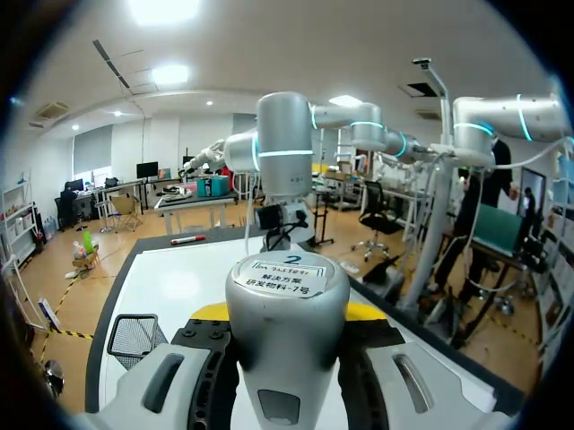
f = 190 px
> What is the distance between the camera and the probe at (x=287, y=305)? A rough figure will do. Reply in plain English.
Estimated at 0.06 metres.
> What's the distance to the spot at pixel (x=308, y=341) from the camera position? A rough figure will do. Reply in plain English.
I'd estimate 0.06 metres.
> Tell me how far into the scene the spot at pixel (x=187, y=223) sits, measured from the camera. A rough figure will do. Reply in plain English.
It's about 2.84 metres away.
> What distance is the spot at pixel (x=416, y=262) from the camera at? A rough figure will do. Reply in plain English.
About 2.03 metres.
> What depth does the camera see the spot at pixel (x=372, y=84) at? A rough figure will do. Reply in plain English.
It's about 2.48 metres away.
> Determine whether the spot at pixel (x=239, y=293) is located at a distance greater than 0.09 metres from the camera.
No.
